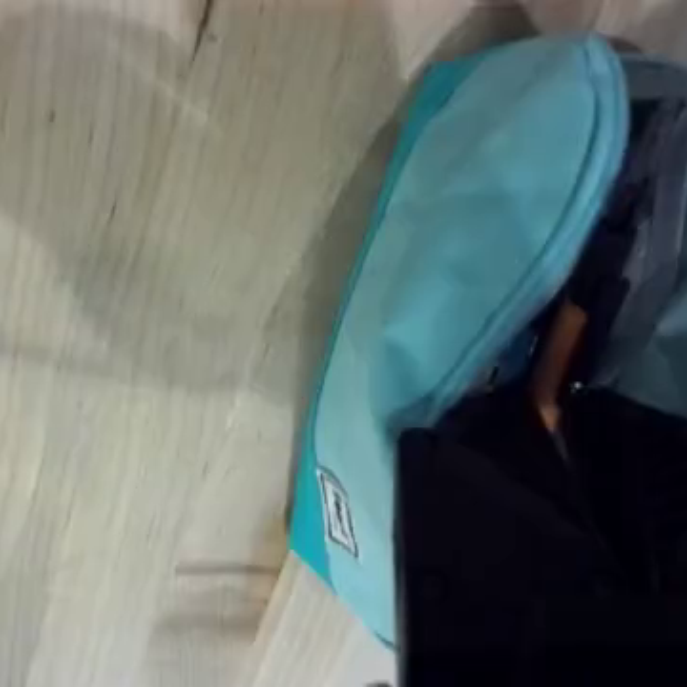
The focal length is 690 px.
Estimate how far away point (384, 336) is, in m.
0.20
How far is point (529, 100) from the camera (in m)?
0.19
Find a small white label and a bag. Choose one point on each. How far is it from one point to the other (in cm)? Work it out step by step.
Small white label: pixel (336, 504), depth ≈ 22.7 cm
Bag: pixel (590, 159), depth ≈ 18.1 cm
Offset across the image ≈ 12.2 cm
Depth offset = 22.7 - 18.1 = 4.6 cm
Distance = √(offset across the image² + depth offset²) = √(12.2² + 4.6²) = 13.0 cm
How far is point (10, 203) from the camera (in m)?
0.21
